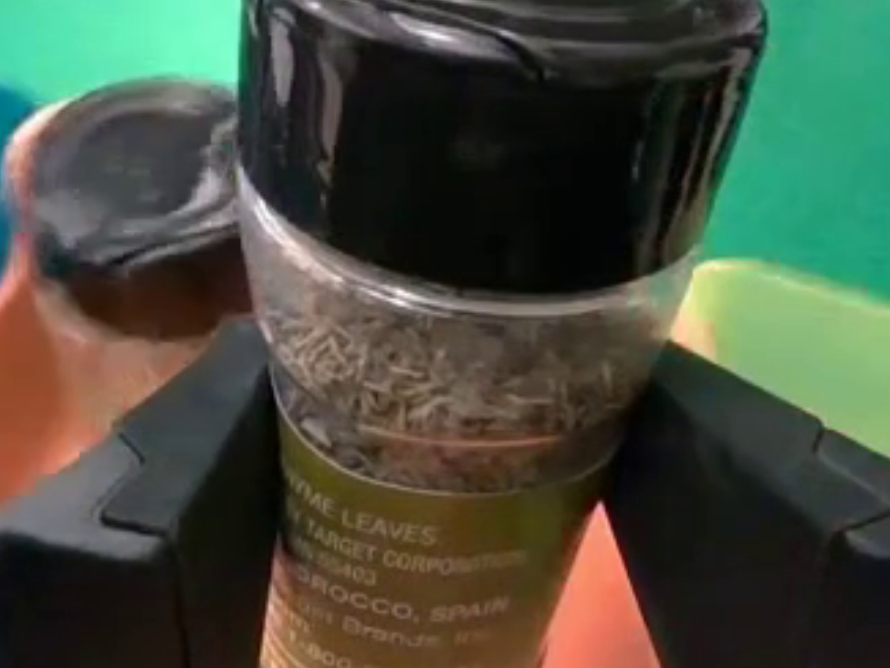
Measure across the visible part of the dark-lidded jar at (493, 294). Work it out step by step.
Real span: about 3.8 cm
Edges: (254, 288), (681, 300)
Span in pixels = sqrt((681 - 254)^2 + (300 - 288)^2) = 427 px
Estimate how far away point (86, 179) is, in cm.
14.1
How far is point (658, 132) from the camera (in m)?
0.063
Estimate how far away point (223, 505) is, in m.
0.069
